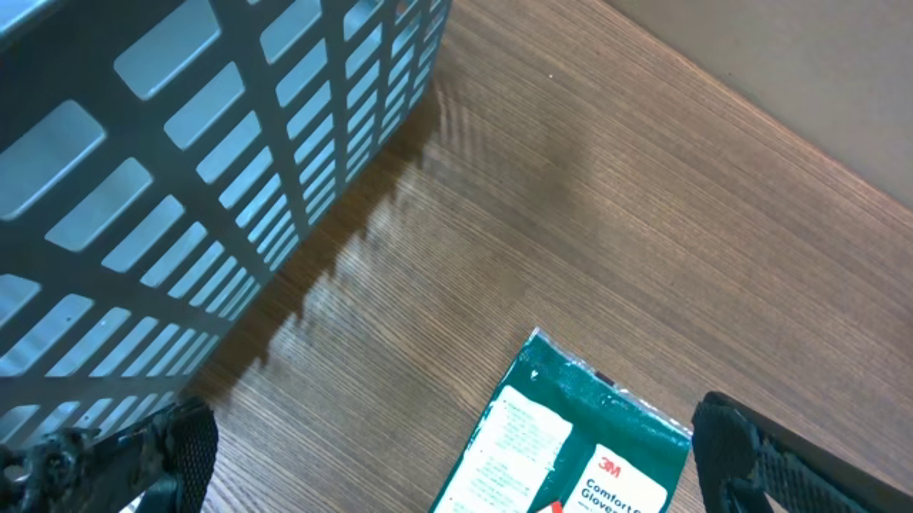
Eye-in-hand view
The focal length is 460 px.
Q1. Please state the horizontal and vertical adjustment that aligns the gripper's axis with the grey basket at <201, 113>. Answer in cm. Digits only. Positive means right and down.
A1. [-7.1, -5.2]

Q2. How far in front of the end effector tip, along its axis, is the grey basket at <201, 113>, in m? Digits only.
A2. 0.064

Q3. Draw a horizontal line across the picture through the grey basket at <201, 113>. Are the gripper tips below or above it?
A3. below

